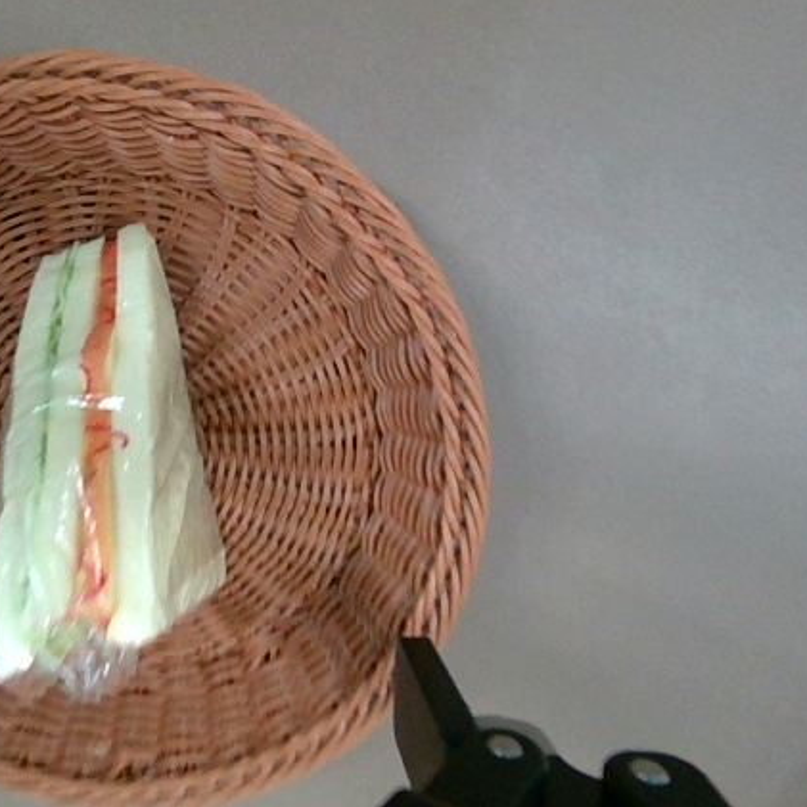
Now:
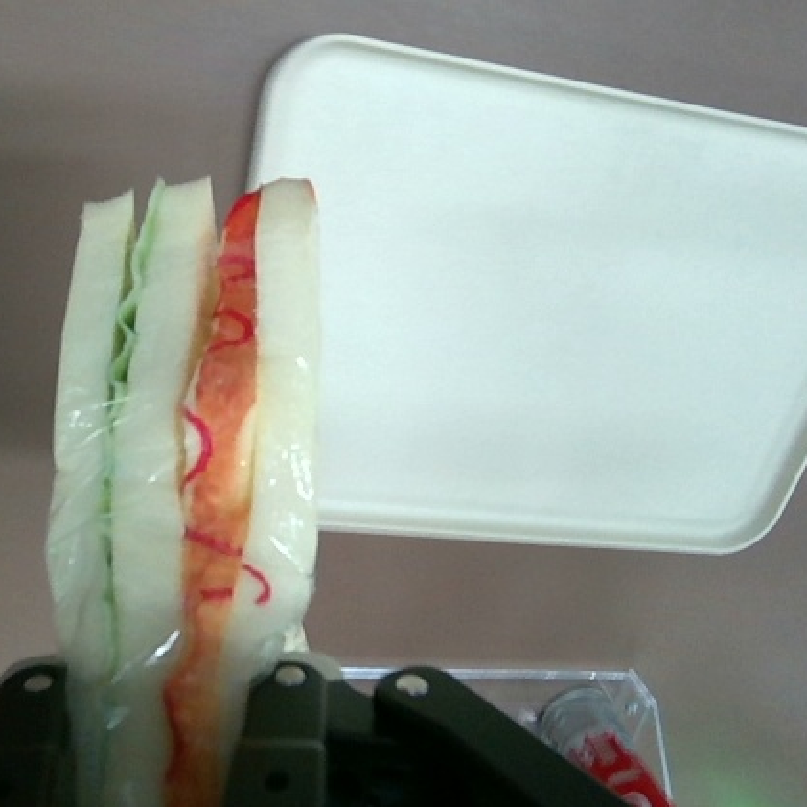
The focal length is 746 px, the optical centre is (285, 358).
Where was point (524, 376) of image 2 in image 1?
out of view
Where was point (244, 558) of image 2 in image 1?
moved
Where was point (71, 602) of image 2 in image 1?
moved
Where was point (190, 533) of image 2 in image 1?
moved
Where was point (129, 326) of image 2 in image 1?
moved
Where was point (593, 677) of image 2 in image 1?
out of view
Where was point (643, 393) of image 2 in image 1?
out of view
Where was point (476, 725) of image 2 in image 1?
on the gripper
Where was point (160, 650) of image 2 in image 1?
moved
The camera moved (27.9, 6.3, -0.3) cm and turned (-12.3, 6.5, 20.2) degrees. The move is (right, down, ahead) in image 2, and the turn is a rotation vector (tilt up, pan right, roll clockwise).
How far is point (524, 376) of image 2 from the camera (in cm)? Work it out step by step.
Same point in image 1: out of view, so can't triangulate
Depth ≈ 42.8 cm
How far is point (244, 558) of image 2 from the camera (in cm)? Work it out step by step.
Same point in image 1: it moved, so can't triangulate
Depth ≈ 12.6 cm
